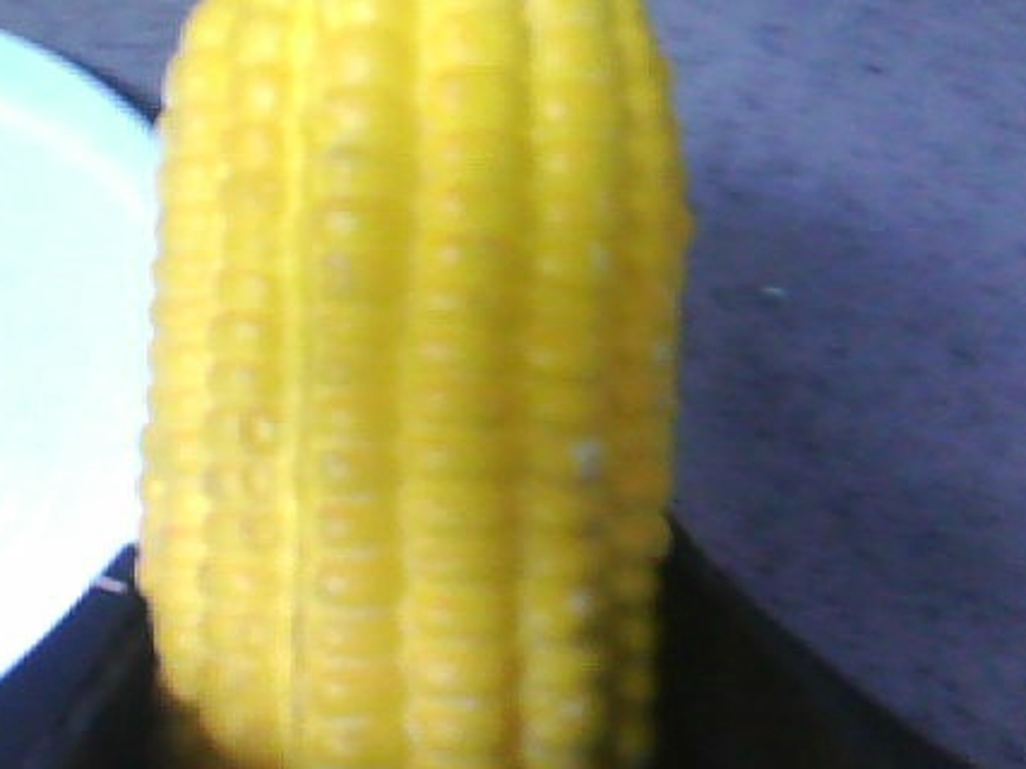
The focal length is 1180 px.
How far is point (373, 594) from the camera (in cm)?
8.7
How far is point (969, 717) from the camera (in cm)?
24.6
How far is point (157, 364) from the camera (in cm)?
9.9
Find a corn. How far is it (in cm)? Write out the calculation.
Pixel: (424, 231)
Opposite edges: (152, 386), (671, 413)
Span in pixels = sqrt((671 - 152)^2 + (413 - 386)^2) = 520 px
True span ≈ 4.3 cm
Depth = focal length * true span / span in pixels = 1180 * 4.3 / 520 = 9.8 cm
